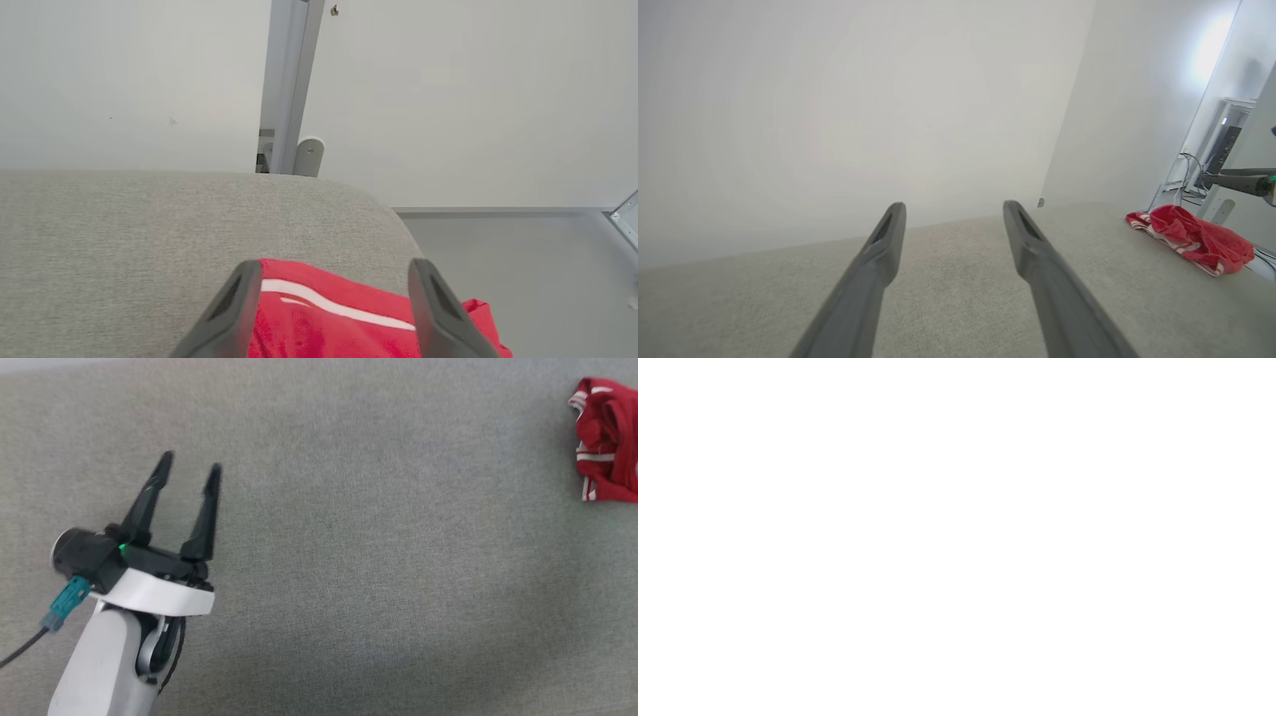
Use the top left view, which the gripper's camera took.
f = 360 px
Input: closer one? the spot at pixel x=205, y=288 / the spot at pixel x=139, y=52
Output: the spot at pixel x=205, y=288
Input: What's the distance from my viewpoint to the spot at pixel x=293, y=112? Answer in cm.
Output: approx. 59.8 cm
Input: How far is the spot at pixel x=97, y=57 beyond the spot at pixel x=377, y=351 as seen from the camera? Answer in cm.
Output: approx. 18.1 cm
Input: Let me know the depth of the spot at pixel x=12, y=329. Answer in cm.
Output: approx. 21.2 cm
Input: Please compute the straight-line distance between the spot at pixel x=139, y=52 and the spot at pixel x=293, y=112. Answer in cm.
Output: approx. 25.2 cm
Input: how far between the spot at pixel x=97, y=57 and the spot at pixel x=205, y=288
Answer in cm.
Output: approx. 28.4 cm
